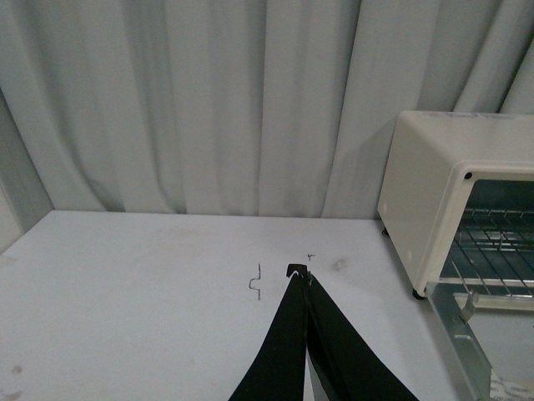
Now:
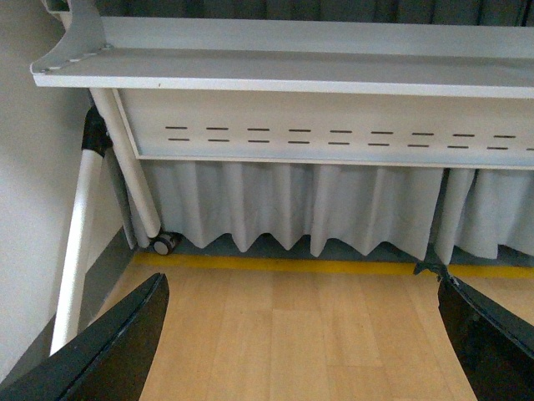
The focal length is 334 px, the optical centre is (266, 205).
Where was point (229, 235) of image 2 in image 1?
hidden
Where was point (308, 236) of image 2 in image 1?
hidden
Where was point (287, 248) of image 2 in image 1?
hidden
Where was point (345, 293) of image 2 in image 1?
hidden
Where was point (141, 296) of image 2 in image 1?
on the gripper
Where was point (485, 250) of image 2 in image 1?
hidden
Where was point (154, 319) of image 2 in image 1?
on the gripper
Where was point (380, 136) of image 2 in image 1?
hidden
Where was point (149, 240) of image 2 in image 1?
hidden
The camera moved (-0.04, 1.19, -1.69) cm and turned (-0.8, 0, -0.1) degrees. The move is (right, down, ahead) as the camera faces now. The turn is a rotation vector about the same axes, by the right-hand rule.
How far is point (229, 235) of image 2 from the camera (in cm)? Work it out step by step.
In image 1: hidden, so can't triangulate
Depth by eye ≈ 99.3 cm
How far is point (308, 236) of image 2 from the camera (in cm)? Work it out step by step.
In image 1: hidden, so can't triangulate
Depth by eye ≈ 97.7 cm
